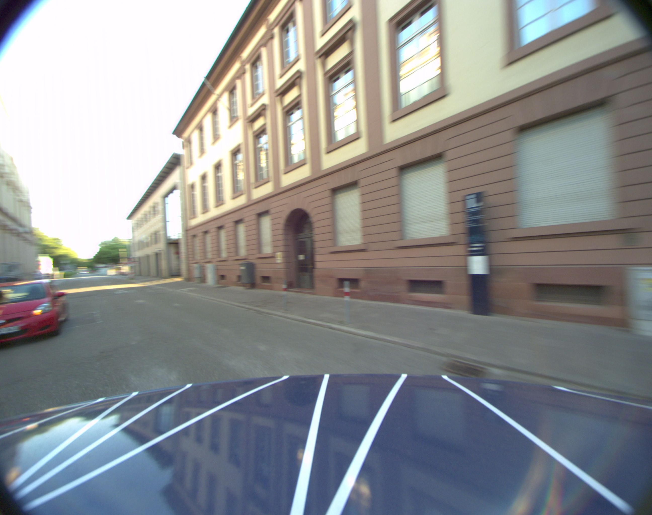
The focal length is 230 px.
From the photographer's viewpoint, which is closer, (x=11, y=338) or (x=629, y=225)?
(x=629, y=225)

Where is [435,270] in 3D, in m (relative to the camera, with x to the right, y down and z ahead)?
(2.84, 0.28, 6.03)

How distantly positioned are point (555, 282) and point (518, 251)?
84cm

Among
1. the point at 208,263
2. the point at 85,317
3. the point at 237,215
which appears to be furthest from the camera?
the point at 208,263

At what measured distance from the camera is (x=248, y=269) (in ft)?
40.3

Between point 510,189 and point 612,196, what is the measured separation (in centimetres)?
148

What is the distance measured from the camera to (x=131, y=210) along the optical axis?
129 feet

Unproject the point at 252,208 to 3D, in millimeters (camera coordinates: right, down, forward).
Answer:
(-4037, -2791, 12397)

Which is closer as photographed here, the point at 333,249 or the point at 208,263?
the point at 333,249

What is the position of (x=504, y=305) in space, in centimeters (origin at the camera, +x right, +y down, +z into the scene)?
(388, 100, 500)

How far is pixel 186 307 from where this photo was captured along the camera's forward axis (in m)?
9.43

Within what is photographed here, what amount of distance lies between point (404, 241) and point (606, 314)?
4118 mm

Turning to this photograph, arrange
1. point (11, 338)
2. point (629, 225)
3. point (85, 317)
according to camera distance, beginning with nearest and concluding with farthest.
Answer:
point (629, 225), point (11, 338), point (85, 317)

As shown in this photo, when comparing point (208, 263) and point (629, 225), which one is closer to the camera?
point (629, 225)

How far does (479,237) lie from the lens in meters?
5.06

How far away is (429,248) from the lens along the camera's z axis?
238 inches

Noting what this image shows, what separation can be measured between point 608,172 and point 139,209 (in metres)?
48.4

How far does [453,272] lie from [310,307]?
4474 millimetres

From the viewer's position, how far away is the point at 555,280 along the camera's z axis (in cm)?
446

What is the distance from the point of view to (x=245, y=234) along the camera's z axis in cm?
1306

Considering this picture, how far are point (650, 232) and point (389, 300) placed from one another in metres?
4.91

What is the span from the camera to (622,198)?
388 cm

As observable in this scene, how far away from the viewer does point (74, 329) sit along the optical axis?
6.81 m
